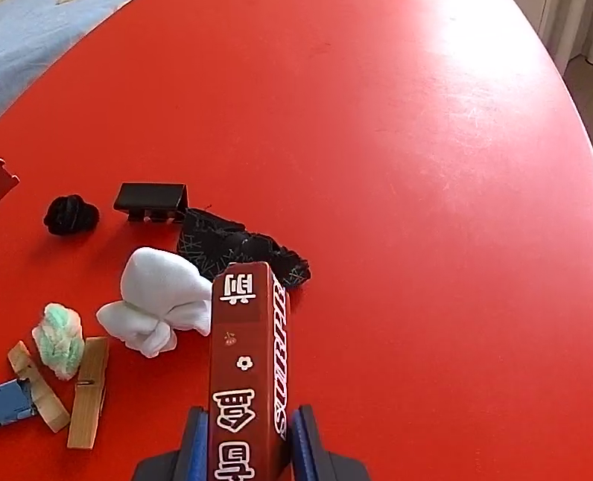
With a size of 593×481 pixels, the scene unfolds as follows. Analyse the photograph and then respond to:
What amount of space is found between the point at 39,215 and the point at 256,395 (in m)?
0.240

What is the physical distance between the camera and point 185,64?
39.7 cm

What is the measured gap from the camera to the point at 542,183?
0.289m

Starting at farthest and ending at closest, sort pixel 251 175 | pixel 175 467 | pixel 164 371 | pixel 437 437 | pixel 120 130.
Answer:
1. pixel 120 130
2. pixel 251 175
3. pixel 164 371
4. pixel 437 437
5. pixel 175 467

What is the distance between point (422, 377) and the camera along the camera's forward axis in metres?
0.202

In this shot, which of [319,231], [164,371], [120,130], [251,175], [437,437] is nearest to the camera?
[437,437]

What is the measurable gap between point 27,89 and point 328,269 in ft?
1.232

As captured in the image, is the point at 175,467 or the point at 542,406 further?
the point at 542,406

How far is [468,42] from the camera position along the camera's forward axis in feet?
1.401

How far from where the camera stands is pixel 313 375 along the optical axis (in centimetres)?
20.4

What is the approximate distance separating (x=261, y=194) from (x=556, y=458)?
22.0 cm

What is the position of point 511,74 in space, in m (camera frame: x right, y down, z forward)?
(0.207, -0.164, 0.387)

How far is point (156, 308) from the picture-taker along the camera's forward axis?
0.625ft

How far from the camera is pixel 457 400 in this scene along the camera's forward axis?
0.637ft

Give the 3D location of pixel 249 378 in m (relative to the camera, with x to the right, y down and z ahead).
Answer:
(-0.012, 0.035, 0.113)

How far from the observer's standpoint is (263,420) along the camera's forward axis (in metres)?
0.108

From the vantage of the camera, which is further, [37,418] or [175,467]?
[37,418]

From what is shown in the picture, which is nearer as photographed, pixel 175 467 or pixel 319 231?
pixel 175 467

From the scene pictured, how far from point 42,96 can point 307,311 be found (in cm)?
34.8

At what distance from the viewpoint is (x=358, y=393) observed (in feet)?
0.649

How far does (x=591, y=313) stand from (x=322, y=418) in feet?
0.548

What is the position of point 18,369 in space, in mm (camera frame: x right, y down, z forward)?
(-143, 63, 199)

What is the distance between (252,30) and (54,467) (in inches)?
16.78
